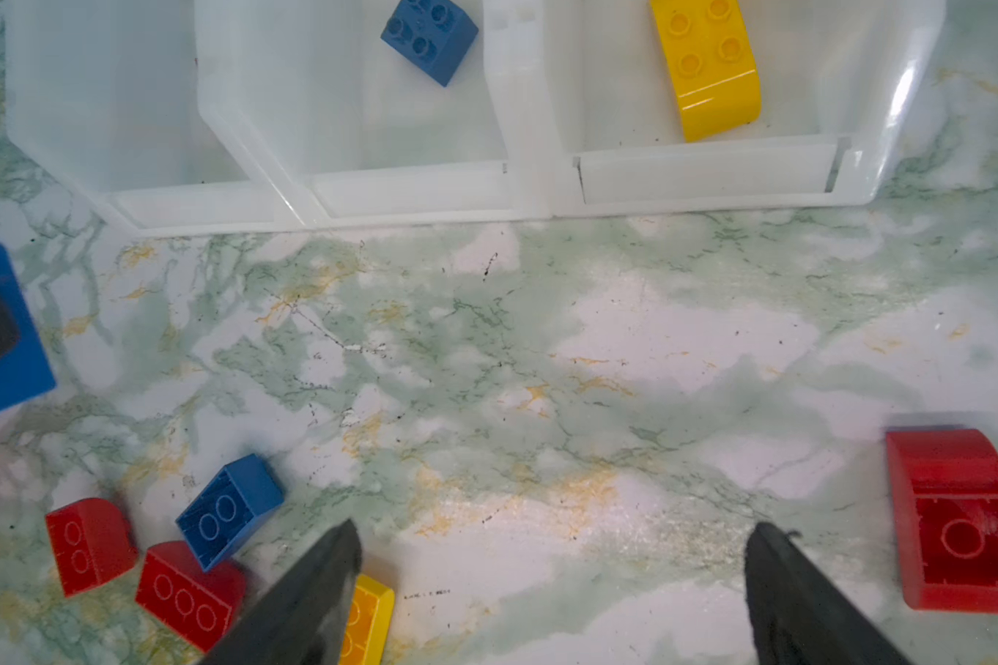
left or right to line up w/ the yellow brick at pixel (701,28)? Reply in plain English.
Relative to the end effector, the yellow brick at pixel (701,28) falls on the right.
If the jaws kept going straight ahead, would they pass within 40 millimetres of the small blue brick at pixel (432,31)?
No.
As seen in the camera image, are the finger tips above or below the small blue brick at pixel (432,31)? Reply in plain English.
In the camera image, the finger tips are below the small blue brick at pixel (432,31).
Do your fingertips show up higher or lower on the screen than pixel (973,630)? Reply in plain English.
The fingertips are higher in the photo.
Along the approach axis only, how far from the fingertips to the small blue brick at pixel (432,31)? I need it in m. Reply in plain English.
Depth-wise, along the approach, the small blue brick at pixel (432,31) lies in front of the fingers by 0.19 metres.
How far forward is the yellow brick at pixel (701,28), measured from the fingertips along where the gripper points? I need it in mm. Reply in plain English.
In the gripper's forward direction, the gap from the tips to the yellow brick at pixel (701,28) measures 158 millimetres.
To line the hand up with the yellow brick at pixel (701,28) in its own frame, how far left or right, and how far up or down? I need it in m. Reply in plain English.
Aligning the claw with the yellow brick at pixel (701,28) in the gripper's frame takes 0.07 metres right and 0.08 metres up.
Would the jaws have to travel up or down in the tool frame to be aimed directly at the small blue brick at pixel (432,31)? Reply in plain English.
For pointing at the small blue brick at pixel (432,31), the required vertical shift in the tool frame is up.
